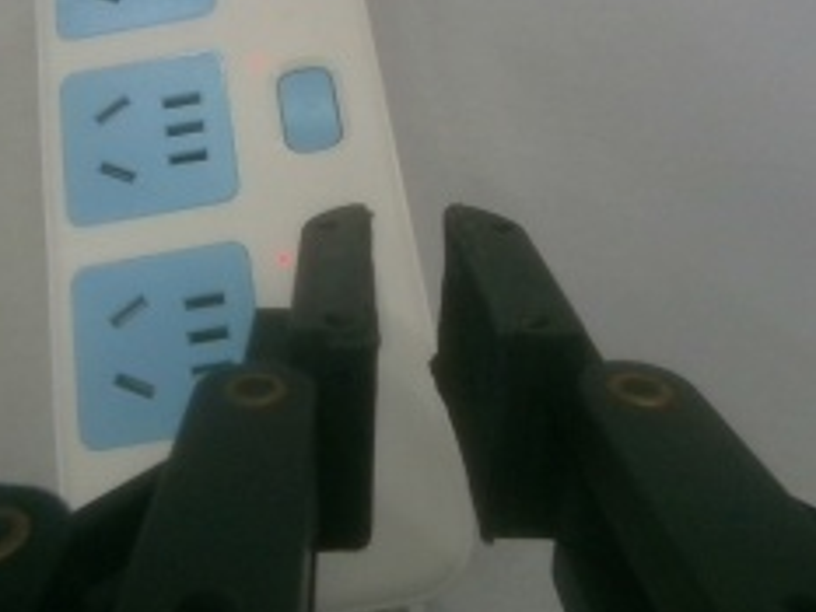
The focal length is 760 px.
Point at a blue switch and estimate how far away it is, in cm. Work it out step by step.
Position in the image: (306, 85)
Edge pixels: (280, 115), (335, 104)
Apparent size = sqrt((335 - 280)**2 + (115 - 104)**2) = 56 px
True size ~ 1.1 cm
Distance = focal length * true size / apparent size = 760 * 1.1 / 56 = 14.9 cm
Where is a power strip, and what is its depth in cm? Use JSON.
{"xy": [211, 92], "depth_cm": 15.4}
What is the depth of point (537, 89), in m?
0.183
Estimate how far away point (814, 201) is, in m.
0.172
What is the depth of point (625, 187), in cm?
17.5
